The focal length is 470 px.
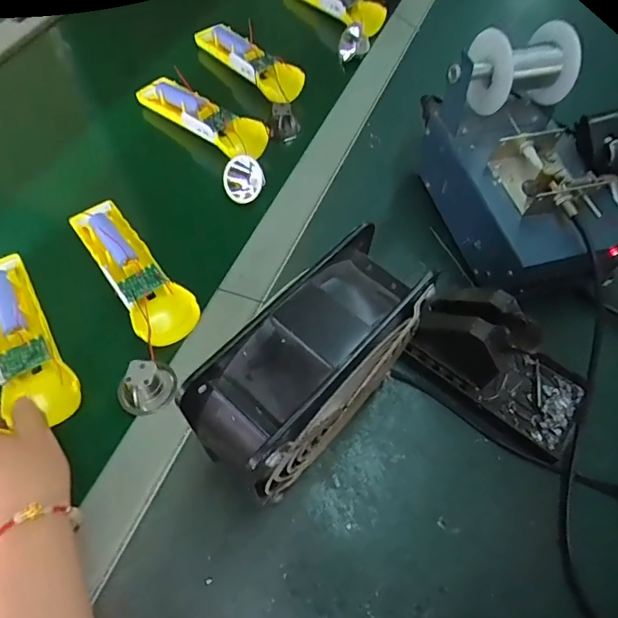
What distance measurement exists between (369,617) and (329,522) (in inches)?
2.36

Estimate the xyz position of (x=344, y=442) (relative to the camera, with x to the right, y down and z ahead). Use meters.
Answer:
(0.027, 0.099, 0.351)

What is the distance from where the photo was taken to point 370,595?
0.303 meters

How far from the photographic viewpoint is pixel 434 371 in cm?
36.5

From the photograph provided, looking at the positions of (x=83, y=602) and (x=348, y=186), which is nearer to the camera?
(x=83, y=602)

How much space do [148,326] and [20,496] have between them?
0.458 ft

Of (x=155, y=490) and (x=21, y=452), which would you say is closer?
(x=21, y=452)

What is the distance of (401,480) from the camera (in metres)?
0.337

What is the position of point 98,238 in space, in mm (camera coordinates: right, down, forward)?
(-178, -60, 398)

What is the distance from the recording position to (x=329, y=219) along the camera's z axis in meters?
0.423

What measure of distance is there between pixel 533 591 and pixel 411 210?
1.006ft

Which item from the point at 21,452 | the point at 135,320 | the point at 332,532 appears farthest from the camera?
the point at 135,320

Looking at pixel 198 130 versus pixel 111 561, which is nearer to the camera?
pixel 111 561

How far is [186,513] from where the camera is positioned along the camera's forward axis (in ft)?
1.049

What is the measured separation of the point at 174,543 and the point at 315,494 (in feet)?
0.324

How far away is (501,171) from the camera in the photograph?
0.360 m

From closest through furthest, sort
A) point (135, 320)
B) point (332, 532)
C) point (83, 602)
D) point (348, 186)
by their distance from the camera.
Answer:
point (83, 602) → point (332, 532) → point (135, 320) → point (348, 186)

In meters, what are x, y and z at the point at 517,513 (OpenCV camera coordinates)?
(0.146, 0.143, 0.330)

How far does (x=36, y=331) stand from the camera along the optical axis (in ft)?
1.186

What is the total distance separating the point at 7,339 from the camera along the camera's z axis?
1.147 ft

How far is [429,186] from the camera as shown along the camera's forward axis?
43.1 centimetres

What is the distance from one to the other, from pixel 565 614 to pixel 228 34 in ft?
1.898

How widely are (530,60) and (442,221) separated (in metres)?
0.139
